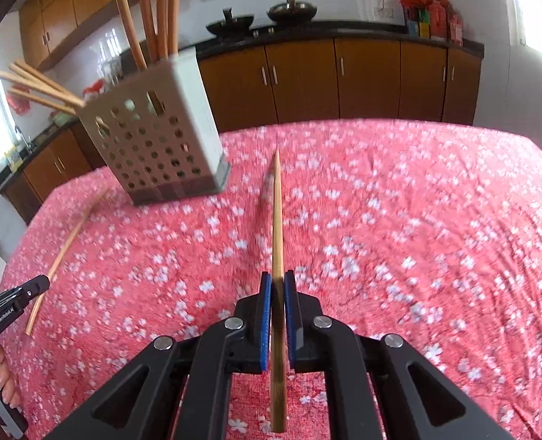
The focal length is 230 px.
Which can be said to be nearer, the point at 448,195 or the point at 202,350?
the point at 202,350

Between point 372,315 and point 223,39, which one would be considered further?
point 223,39

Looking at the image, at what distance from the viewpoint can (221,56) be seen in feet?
3.258

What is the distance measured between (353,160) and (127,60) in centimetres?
205.8

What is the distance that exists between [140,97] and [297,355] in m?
0.208

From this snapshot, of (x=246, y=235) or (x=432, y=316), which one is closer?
(x=432, y=316)

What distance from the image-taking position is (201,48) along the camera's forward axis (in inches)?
51.73

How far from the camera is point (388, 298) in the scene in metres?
0.127

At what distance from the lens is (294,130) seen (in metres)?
0.305

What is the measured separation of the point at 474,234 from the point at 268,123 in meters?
1.326

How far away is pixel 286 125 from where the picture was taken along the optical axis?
1.049 ft

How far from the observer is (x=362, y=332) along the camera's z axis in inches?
4.58

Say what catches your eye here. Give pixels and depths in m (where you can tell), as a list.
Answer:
- holder [155,139]: 0.185 m
- chopstick [67,247]

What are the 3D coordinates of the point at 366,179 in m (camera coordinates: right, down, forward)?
(0.094, -0.041, 0.211)

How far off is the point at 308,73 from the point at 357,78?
0.293 metres

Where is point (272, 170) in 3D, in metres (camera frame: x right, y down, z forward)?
(0.002, -0.053, 0.245)

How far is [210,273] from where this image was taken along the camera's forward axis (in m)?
0.166

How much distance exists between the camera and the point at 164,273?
0.172 meters
